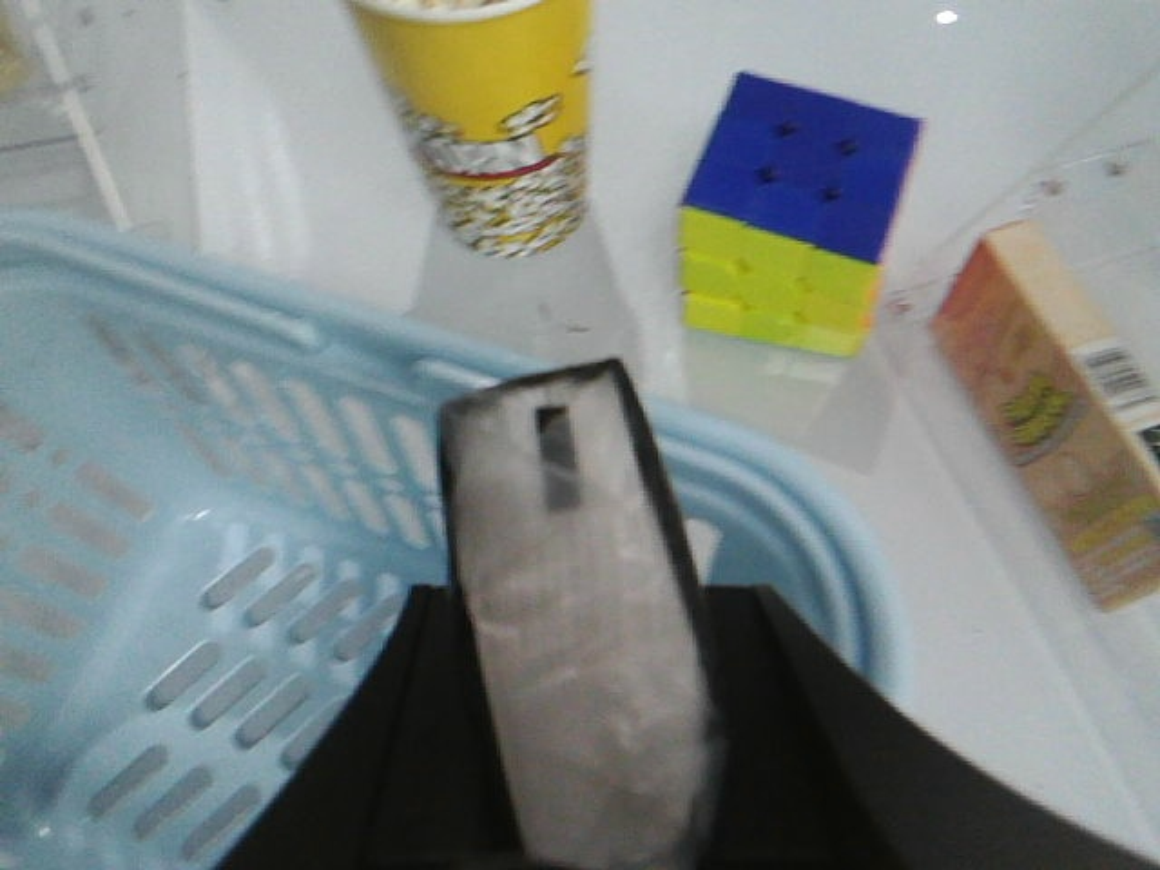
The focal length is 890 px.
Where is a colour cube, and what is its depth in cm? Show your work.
Location: (794, 189)
Opposite edges: (759, 340), (818, 93)
Span in the image = √((818 - 759)² + (340 - 93)²) = 254 px
Real span ≈ 11.8 cm
Depth = focal length × real span / span in the image = 890 × 11.8 / 254 = 41.3 cm
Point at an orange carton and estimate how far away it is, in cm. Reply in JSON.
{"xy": [1061, 394], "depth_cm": 36.7}
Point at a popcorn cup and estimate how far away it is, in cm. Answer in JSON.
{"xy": [484, 80], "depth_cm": 35.8}
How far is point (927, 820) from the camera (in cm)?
7.2
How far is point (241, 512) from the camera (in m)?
0.417
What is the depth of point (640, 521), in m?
0.097
